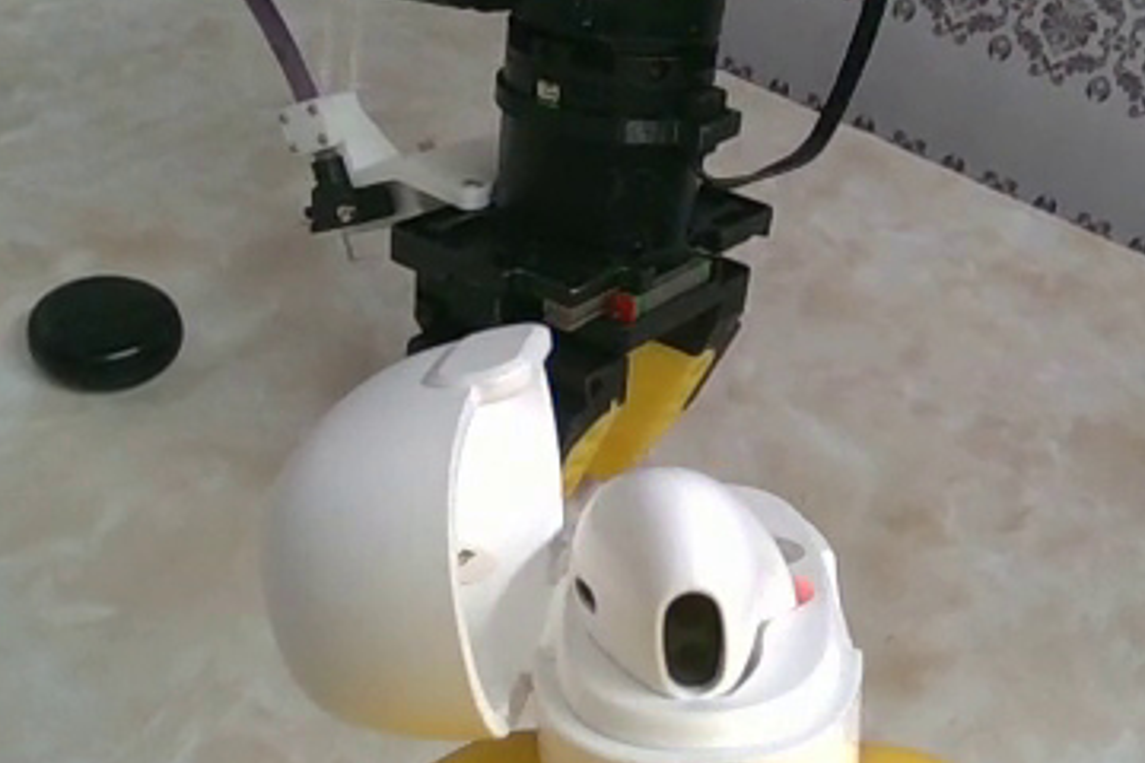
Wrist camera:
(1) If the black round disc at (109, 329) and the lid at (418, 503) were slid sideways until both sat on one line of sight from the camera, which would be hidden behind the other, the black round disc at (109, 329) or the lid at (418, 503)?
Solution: The black round disc
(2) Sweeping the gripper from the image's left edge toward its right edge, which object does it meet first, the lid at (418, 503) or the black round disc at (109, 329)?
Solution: The black round disc
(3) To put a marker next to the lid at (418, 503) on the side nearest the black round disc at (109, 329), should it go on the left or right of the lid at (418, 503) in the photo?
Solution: Left
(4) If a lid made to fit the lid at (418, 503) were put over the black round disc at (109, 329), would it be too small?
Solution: Yes
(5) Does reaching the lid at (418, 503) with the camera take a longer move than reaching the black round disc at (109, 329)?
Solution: No
